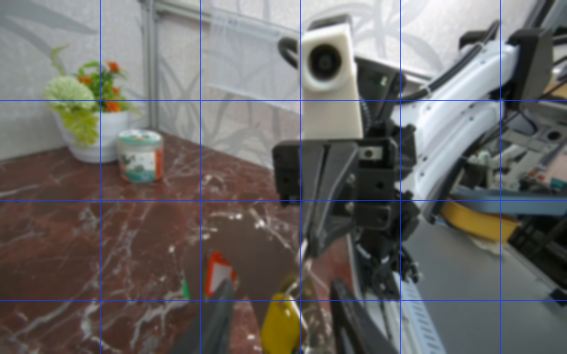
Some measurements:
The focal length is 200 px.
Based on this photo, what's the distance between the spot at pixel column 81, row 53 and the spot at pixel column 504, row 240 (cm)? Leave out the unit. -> 124.4
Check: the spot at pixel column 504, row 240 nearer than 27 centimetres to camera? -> No.
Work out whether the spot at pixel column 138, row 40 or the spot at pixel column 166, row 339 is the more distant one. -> spot at pixel column 138, row 40
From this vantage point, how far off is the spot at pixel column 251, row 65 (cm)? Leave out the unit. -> 63.5
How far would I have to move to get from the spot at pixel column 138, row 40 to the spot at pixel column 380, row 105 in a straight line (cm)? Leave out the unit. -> 77.4
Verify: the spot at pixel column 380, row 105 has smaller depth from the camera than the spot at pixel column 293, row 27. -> Yes.
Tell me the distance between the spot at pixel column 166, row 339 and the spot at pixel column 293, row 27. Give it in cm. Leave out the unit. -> 70.4
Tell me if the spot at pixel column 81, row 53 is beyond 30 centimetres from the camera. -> Yes.
